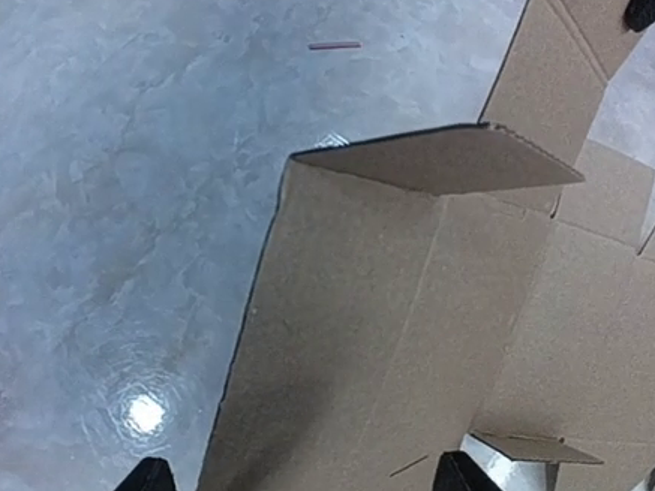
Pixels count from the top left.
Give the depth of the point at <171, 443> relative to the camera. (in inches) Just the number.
9.7
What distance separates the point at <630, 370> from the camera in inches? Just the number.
9.7
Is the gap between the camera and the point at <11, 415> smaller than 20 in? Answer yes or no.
Yes.
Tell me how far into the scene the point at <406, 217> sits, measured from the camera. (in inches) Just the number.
5.3
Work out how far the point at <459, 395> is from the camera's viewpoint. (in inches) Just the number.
8.1
